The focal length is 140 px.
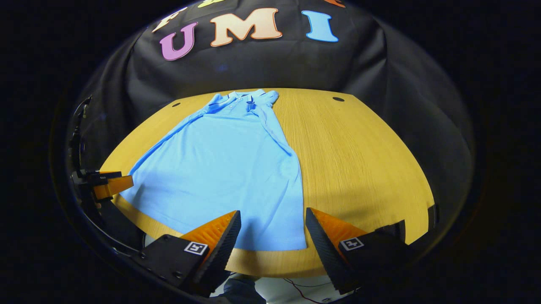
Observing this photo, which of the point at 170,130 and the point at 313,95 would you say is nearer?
the point at 170,130

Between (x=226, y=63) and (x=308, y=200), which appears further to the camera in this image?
(x=226, y=63)

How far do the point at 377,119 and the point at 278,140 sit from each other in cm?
41.2

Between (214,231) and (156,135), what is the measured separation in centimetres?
47.4

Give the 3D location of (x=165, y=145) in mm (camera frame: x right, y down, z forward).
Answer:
(-302, -32, 299)

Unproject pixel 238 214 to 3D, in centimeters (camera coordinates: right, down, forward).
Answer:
(-3.6, 7.4, 13.3)

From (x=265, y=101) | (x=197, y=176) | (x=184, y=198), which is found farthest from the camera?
(x=265, y=101)

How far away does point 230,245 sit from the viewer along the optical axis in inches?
3.59

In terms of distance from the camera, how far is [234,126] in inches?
13.46

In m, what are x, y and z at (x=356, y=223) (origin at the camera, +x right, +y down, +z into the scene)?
(0.129, 0.116, 0.147)

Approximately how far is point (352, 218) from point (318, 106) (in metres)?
0.415

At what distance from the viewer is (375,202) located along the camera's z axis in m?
0.167

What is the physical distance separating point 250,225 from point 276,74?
703 mm

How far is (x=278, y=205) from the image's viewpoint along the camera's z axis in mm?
184

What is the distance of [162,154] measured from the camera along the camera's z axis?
0.887 ft

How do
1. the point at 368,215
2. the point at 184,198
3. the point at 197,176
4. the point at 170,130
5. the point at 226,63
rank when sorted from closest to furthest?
the point at 368,215 → the point at 184,198 → the point at 197,176 → the point at 170,130 → the point at 226,63

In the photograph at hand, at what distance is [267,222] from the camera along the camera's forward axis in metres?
0.165

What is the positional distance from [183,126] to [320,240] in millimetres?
457

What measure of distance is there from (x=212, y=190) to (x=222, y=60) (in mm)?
691

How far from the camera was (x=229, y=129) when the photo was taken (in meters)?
0.333

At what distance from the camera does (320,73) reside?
0.542 m

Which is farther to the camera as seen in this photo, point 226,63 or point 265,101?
point 226,63

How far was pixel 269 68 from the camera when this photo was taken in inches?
21.22
